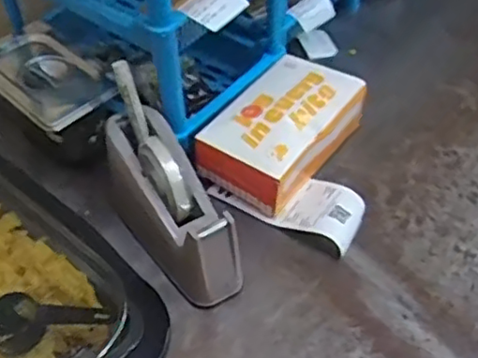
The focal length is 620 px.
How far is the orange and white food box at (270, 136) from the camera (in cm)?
68.6
